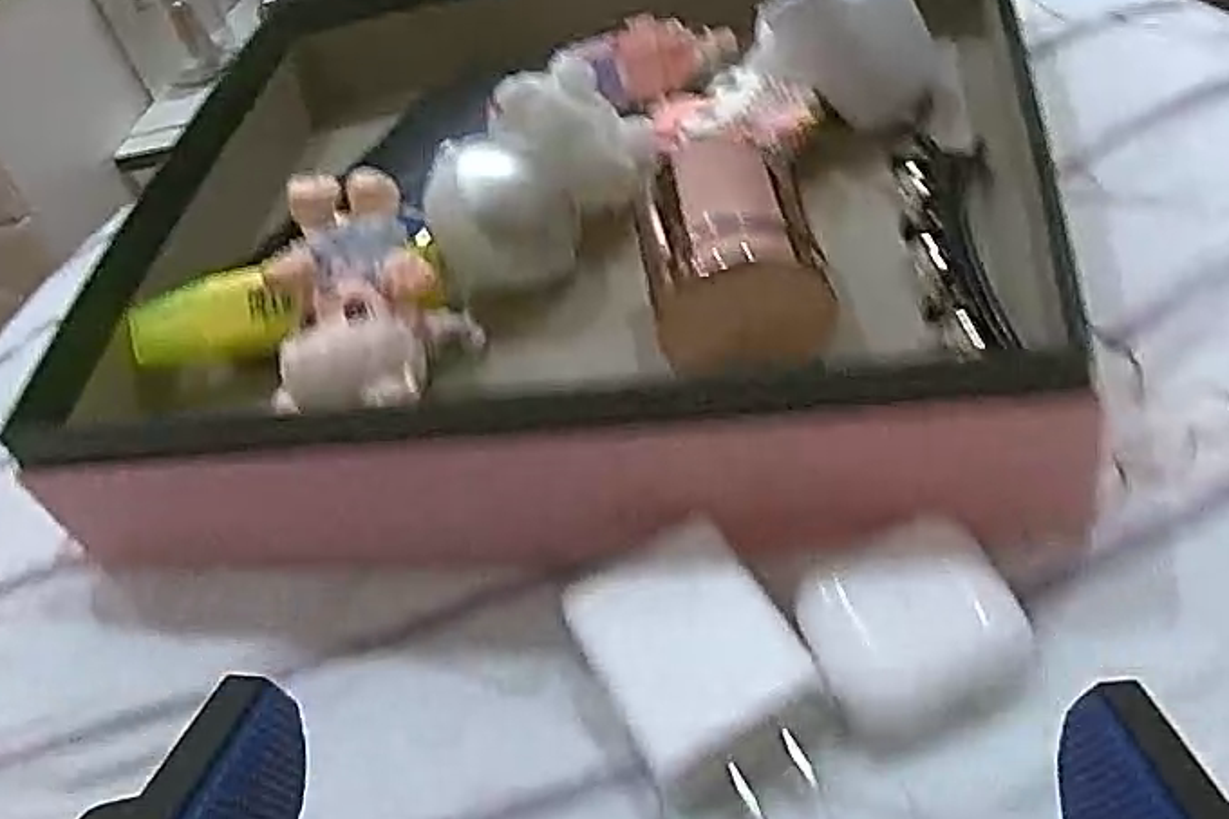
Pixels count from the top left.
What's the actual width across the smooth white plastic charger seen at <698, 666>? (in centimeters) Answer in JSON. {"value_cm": 4.0}
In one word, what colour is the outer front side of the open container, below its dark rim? Pink
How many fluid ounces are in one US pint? 16 fluid ounces
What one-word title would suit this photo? Trinkets
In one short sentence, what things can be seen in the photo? An open box holds a small figurine, a shiny cylinder, a yellow-green item and other trinkets, with two white objects in front of it.
